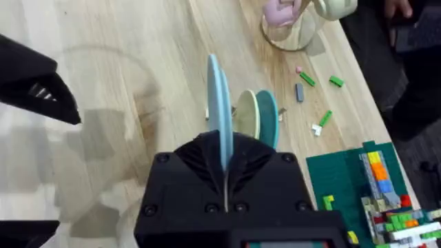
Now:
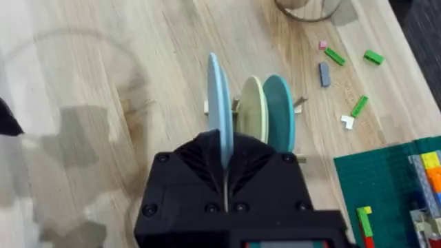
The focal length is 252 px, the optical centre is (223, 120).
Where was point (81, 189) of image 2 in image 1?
[99, 178]
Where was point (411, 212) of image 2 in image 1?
[362, 198]
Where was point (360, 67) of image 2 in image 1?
[326, 88]
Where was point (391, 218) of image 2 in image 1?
[348, 205]
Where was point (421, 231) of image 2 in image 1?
[368, 212]
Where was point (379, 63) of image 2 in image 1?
[340, 85]
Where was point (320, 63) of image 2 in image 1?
[296, 84]
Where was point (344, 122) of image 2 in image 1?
[314, 130]
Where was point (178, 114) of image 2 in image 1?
[184, 118]
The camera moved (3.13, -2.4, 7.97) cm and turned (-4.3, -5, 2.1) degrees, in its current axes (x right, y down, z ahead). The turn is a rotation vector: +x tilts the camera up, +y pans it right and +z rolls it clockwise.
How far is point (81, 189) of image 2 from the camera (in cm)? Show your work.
In image 1: (99, 178)
Lens distortion: small
With the camera's turn undone = (99, 178) rotated by (4.3, 5, -2.1) degrees = (129, 160)
Disparity in x = 129 - 81 = 48 px
Pixels from centre = 129 - 223 = -94 px
Depth = (focal length · move right - pixels from centre · move ahead) / disparity = (252 · 3.13 - (-94) · 7.97) / 48 = (788.76 - (-749.18)) / 48 = 1537.94 / 48 = 32.0 cm
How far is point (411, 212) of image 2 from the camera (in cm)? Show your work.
In image 1: (362, 198)
Lens distortion: small
With the camera's turn undone = (362, 198) rotated by (4.3, 5, -2.1) degrees = (392, 176)
Disparity in y = 176 - 212 = -36 px
Pixels from centre = 176 - 120 = 56 px
Depth = (focal length · move down - pixels from centre · move ahead) / disparity = (252 · (-2.4) - 56 · 7.97) / (-36) = (-604.8 - 446.32) / (-36) = -1051.12 / (-36) = 29.2 cm
